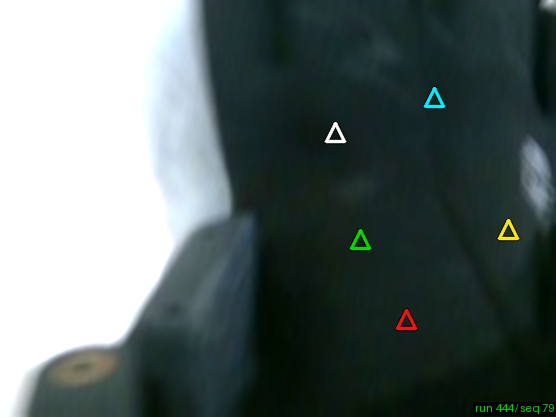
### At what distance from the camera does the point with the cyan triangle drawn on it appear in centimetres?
10.6

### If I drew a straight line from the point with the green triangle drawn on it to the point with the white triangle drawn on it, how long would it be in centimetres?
2.2

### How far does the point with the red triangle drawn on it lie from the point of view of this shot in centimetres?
9.1

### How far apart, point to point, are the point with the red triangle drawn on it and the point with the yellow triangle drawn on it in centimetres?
2.5

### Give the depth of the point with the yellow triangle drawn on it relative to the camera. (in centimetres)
9.8

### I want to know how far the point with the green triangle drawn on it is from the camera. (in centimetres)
9.8

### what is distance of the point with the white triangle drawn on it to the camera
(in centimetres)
10.9

